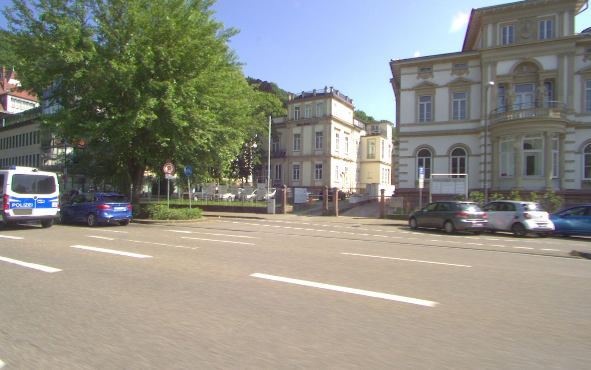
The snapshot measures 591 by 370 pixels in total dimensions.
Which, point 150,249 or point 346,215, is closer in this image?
point 150,249

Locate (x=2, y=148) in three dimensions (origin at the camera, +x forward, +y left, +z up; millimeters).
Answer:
(55778, 50604, 6074)

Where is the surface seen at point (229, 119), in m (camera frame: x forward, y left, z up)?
(21.97, 4.43, 4.20)

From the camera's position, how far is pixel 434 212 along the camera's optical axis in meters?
15.8

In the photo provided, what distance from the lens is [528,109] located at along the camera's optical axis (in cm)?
2438

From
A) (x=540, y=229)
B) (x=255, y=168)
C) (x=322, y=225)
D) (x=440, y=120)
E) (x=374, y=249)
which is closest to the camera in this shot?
(x=374, y=249)

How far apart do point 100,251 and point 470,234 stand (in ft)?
48.1

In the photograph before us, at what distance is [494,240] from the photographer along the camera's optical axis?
42.4ft

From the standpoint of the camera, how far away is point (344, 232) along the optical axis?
564 inches

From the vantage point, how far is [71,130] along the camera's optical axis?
1670 cm

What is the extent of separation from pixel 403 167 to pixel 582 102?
12.4 meters

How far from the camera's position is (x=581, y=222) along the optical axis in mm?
14171

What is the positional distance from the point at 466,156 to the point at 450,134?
1989 millimetres

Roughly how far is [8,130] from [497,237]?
7097 centimetres

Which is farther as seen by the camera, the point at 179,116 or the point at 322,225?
the point at 322,225

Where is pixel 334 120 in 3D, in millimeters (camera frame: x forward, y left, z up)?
(45369, -5351, 8411)

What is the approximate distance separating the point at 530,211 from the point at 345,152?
34.8 metres

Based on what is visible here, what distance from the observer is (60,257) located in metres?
7.08

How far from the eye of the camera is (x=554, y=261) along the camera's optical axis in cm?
857

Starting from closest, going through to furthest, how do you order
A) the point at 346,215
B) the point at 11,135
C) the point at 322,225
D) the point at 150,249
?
the point at 150,249
the point at 322,225
the point at 346,215
the point at 11,135

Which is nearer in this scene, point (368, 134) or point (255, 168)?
point (255, 168)

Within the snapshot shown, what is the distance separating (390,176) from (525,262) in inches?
1950

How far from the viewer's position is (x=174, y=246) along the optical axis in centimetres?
912
